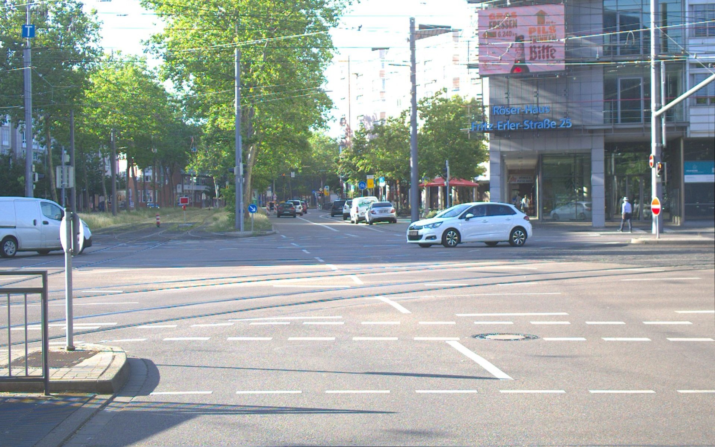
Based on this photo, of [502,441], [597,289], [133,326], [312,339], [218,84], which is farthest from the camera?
[218,84]

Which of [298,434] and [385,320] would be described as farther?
[385,320]

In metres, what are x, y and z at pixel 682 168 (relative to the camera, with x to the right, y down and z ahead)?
(17.16, -2.64, 66.97)

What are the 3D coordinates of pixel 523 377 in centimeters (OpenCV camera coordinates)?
(149, 140, 1130)

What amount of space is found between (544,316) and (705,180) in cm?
4787

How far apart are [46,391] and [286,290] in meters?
12.3

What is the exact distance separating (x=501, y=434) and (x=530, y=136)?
5649cm

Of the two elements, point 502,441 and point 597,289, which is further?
point 597,289

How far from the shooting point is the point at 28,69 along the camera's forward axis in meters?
71.1

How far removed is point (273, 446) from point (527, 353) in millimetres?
5444

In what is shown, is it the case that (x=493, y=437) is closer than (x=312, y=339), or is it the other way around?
(x=493, y=437)

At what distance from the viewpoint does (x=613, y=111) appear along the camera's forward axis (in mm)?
62535

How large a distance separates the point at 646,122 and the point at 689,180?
452cm

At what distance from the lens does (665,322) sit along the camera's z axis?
16.1 meters

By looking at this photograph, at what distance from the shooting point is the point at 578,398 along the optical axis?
9.96m

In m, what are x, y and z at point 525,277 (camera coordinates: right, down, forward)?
(3.35, 1.14, 25.08)

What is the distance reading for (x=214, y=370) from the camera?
11.7 m

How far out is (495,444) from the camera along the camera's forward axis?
8.19m

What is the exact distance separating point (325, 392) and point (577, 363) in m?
3.07

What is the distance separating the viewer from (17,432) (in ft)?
27.8

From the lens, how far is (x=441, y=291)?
21.8 metres

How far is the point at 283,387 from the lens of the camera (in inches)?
418

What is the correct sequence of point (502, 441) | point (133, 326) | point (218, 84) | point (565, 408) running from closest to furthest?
point (502, 441), point (565, 408), point (133, 326), point (218, 84)
